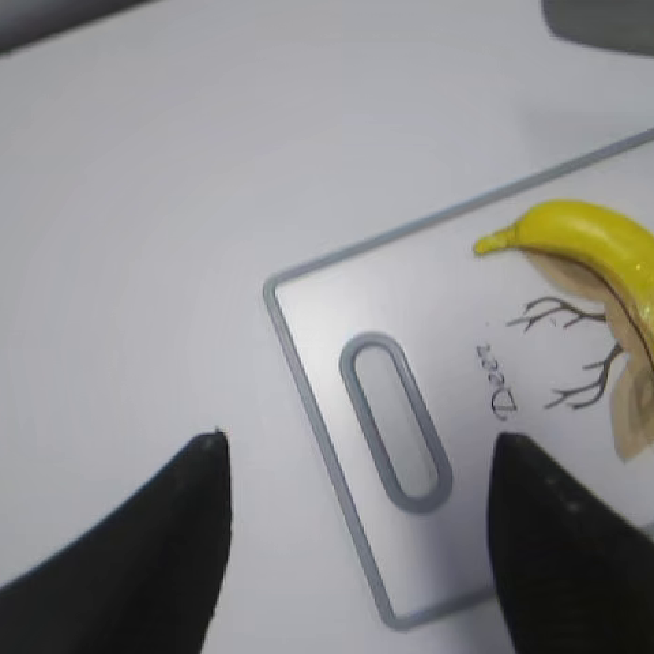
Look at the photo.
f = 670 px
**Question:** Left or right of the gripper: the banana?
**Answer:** Right

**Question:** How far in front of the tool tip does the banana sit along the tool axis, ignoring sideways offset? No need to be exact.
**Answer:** 26cm

